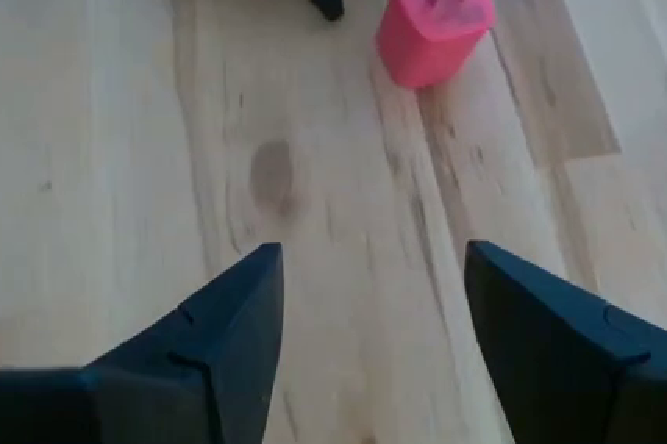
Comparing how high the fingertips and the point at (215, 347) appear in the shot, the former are higher.
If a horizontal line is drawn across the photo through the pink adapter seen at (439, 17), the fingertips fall below it.
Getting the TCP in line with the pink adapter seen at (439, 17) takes 27 mm right and 44 mm up.
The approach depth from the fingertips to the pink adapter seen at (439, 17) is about 100 mm.
